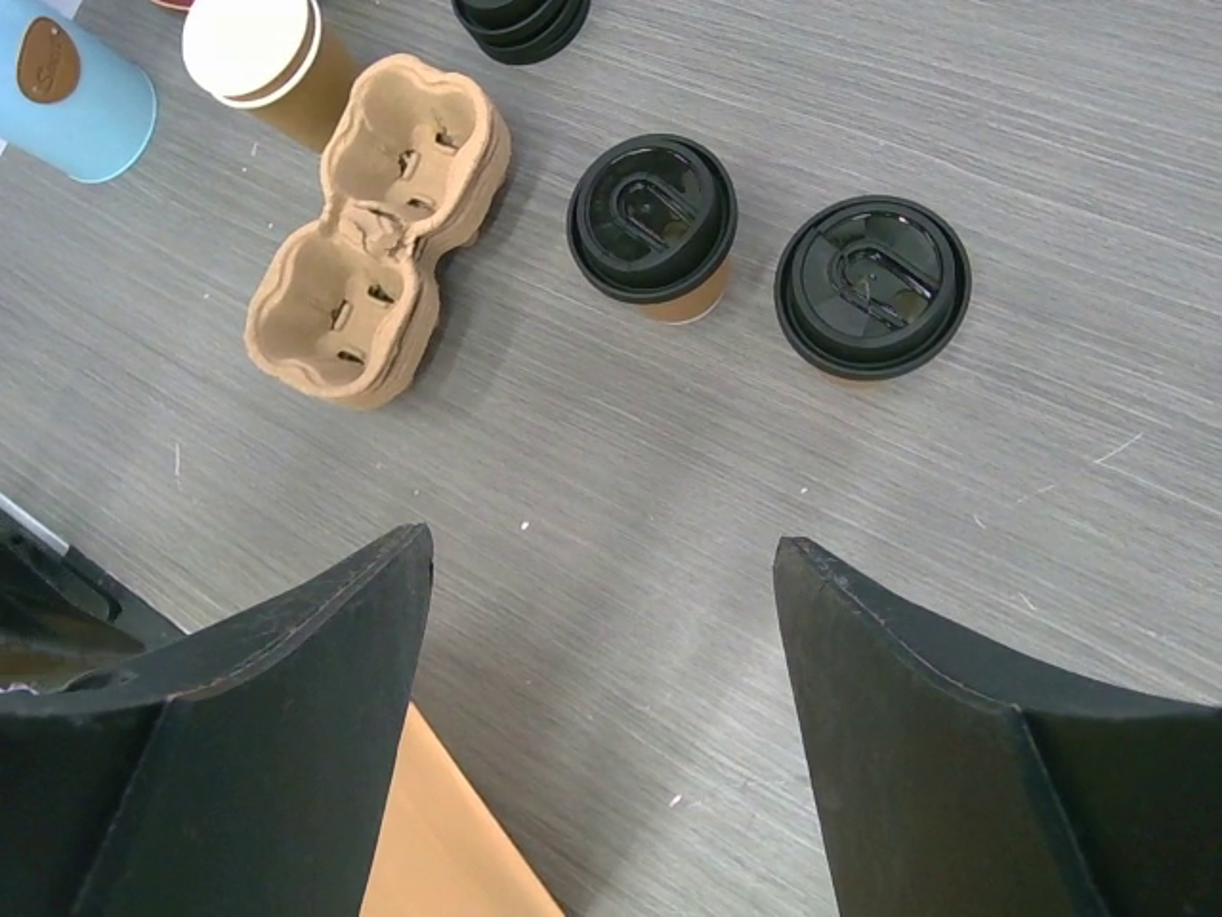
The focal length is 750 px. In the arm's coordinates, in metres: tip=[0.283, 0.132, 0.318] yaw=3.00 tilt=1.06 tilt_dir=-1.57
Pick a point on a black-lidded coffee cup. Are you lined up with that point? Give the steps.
Black-lidded coffee cup: pixel (655, 205)
Spot straight below the gripper: (735, 574)
Gap right in the image ≈ -0.027 m
Gap up in the image ≈ 0.181 m
Image right, in the arm's axes = (cos(yaw), sin(yaw)) = (cos(3.00), sin(3.00)) = (-0.990, 0.141)
Image up, in the arm's axes = (-sin(yaw), cos(yaw)) = (-0.141, -0.990)
Move = gap right * image right + gap up * image up = -0.027 * (-0.990, 0.141) + 0.181 * (-0.141, -0.990) = (0.001, -0.183) m
New position = tip + move = (0.283, 0.132) + (0.001, -0.183) = (0.284, -0.051) m
Distance to move = sqrt(0.001^2 + (-0.183)^2) = 0.183 m
Lined up (within 0.02 m)? 0.183 >= 0.02, so no
